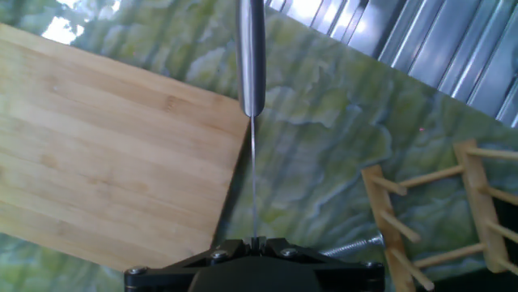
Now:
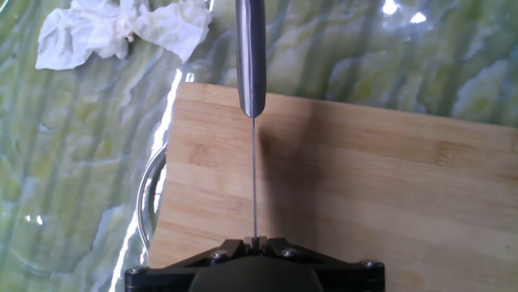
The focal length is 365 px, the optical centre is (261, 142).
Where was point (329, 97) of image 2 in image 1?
[102, 52]
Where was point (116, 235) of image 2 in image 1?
out of view
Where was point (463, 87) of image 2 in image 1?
[194, 61]
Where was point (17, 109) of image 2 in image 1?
out of view
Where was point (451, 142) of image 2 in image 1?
[176, 97]
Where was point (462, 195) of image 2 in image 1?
[178, 134]
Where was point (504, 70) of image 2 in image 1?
[222, 54]
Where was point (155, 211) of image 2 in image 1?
out of view
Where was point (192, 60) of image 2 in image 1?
out of view
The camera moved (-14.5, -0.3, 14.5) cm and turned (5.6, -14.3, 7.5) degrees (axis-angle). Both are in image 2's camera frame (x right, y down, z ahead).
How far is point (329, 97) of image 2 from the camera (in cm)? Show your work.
Match in image 1: (102, 52)
Lens distortion: small
Corrected for the turn = (102, 52) rotated by (-5.6, 14.3, -7.5) degrees = (196, 108)
Disparity in x = 196 - 329 = -133 px
Pixels from centre = 196 - 261 = -65 px
Depth = (focal length × move right - pixels from centre × move ahead) / disparity = (365 × (-14.5) - (-65) × 14.5) / (-133) = (-5292.5 - (-942.5)) / (-133) = -4350 / (-133) = 32.7 cm
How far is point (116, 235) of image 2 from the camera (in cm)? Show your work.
Match in image 1: out of view, so can't triangulate
Depth ≈ 39.1 cm
